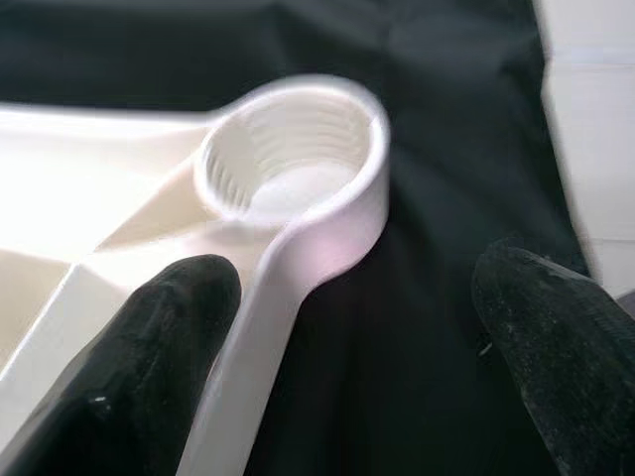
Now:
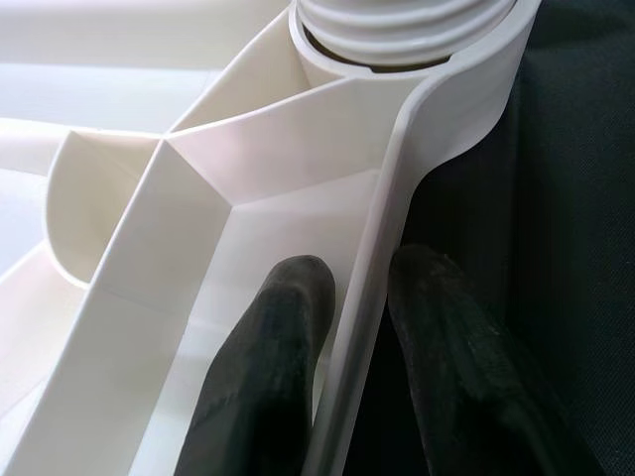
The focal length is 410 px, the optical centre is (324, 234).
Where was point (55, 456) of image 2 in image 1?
out of view
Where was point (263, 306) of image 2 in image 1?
on the gripper
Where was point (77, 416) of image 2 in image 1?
out of view
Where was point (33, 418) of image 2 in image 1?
out of view
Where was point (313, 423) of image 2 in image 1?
on the gripper
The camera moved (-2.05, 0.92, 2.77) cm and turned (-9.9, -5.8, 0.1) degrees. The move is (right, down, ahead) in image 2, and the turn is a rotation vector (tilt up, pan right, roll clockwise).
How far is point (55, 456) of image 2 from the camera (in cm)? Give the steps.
Same point in image 1: out of view, so can't triangulate
Depth by eye: about 9.8 cm
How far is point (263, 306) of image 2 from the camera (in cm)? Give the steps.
Same point in image 1: it moves with the camera, so can't triangulate
Depth by eye: about 7.2 cm
